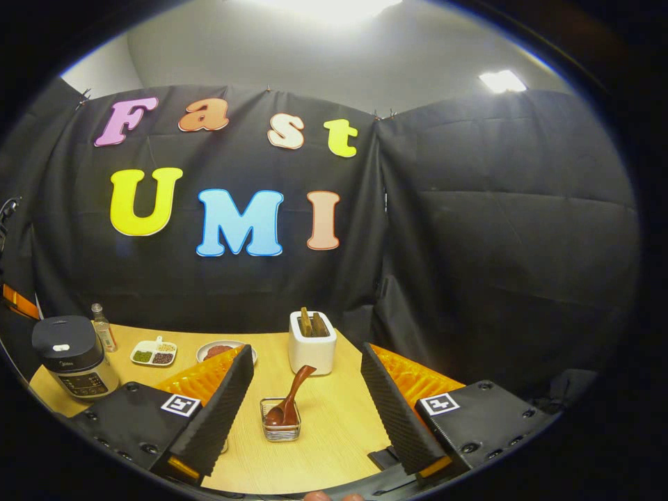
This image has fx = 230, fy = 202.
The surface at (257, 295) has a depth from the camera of 90.8 centimeters.
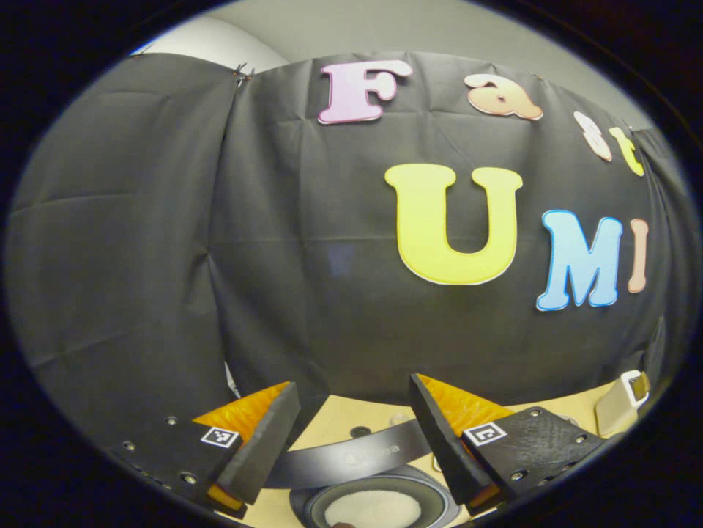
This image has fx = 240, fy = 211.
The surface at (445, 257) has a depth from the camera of 54.7 centimeters.
